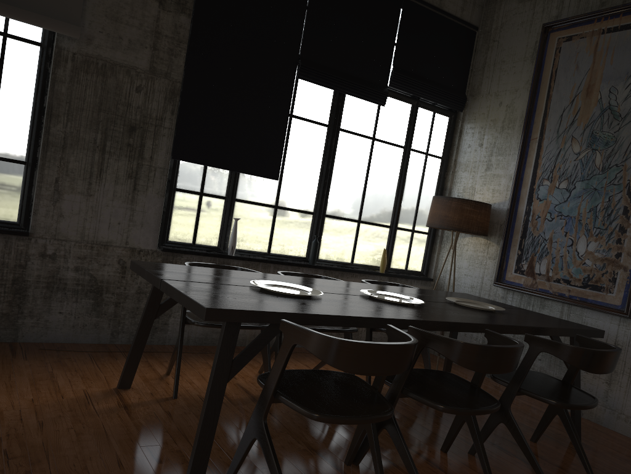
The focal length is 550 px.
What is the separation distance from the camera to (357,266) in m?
6.91

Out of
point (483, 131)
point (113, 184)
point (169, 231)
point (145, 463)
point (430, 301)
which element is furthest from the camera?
point (483, 131)

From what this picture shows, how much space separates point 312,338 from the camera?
2.71m

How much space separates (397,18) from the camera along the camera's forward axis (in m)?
6.60

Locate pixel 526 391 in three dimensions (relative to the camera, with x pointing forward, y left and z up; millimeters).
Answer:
(3881, -1500, -972)

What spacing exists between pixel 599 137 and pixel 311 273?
11.2 ft

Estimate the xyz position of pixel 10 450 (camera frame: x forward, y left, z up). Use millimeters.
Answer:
(3023, 1687, -1081)

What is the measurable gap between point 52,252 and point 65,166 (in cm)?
79

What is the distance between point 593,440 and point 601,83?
3.60 m

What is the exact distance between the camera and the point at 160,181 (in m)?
5.38

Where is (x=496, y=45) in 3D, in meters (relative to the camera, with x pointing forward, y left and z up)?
(7.05, -2.33, 2.70)

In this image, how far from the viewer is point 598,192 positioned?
562 cm

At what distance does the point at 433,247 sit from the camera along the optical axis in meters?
7.55

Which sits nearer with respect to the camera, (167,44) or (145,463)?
(145,463)

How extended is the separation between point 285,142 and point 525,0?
11.6ft

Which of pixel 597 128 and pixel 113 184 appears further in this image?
pixel 597 128

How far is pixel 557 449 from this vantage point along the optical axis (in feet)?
14.9

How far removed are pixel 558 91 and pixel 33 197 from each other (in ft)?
18.3

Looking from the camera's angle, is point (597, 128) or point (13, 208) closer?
point (13, 208)

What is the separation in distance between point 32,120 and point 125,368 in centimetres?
238

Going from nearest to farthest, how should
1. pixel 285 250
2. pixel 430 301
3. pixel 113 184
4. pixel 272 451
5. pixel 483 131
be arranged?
1. pixel 272 451
2. pixel 430 301
3. pixel 113 184
4. pixel 285 250
5. pixel 483 131

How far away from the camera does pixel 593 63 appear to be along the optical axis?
5820mm

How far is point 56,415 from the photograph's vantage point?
3.57m
